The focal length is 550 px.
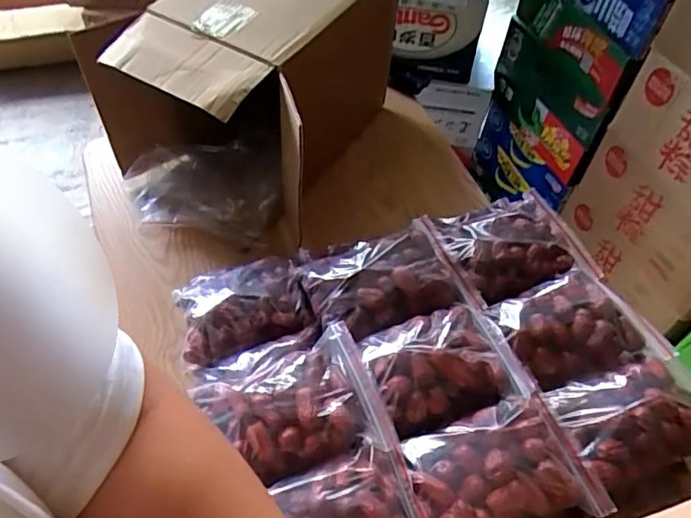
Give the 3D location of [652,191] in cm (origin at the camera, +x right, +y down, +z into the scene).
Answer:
(65.3, -14.4, 122.3)

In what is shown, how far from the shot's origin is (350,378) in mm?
526

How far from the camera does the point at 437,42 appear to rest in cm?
155.6

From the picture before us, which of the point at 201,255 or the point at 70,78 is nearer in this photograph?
the point at 201,255

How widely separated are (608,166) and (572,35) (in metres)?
0.340

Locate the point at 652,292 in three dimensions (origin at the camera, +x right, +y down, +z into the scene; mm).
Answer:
(696, 77, 1291)

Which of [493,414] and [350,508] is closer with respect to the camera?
[350,508]

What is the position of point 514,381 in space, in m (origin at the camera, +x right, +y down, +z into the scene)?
(0.159, 0.117, 0.529)

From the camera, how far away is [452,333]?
0.541 m

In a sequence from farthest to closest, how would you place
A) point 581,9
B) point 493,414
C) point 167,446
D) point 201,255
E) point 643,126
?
point 581,9
point 643,126
point 201,255
point 493,414
point 167,446

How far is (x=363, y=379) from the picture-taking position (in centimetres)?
52.5

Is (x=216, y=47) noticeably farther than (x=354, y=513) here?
Yes

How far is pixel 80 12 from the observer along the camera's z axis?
75.30 inches

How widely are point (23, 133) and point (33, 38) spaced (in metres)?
0.381

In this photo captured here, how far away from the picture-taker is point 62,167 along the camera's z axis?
1939mm

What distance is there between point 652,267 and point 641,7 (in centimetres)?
55.5

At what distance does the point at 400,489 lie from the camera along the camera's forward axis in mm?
474

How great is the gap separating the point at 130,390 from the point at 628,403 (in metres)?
0.452

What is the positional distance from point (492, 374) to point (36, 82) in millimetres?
2160

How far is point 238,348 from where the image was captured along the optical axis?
598mm

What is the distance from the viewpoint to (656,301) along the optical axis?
1288 mm

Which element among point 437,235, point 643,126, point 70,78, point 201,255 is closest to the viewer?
point 437,235

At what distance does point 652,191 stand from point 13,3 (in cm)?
223.2
